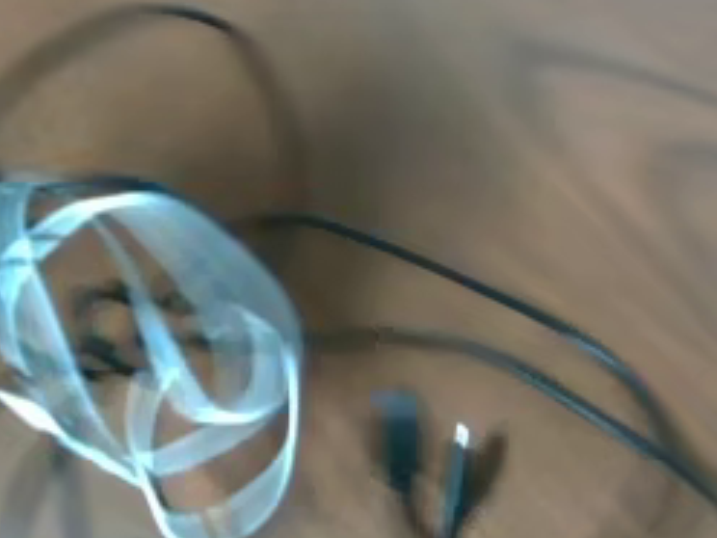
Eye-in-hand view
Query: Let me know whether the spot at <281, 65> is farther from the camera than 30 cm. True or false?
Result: True.
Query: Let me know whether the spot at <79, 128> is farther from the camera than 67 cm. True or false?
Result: False.
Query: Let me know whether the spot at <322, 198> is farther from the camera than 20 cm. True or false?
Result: True.
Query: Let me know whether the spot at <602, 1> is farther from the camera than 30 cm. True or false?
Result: True.
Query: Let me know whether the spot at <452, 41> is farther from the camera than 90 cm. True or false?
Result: False.
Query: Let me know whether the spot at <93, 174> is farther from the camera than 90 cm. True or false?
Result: False.
